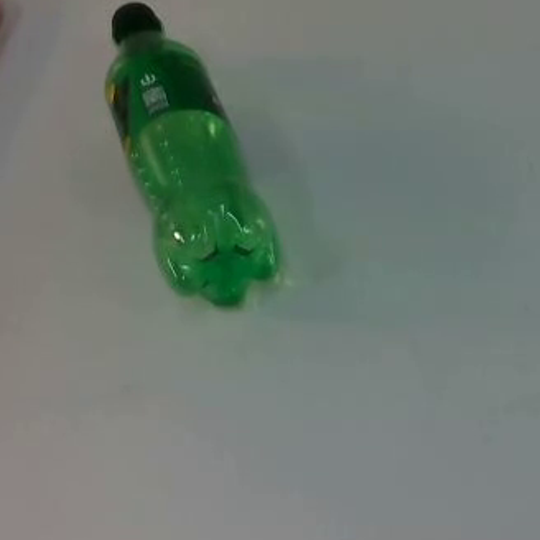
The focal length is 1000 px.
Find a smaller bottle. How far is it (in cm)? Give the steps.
Location: (186, 167)
Edge pixels: (133, 176), (235, 132)
Size in the image = sqrt((235 - 133)^2 + (176 - 132)^2) = 111 px
Physical size ≈ 5.9 cm
Depth = focal length * physical size / size in the image = 1000 * 5.9 / 111 = 53.2 cm
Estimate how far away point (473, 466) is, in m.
0.462
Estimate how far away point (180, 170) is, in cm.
52.0
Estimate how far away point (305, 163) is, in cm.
60.1
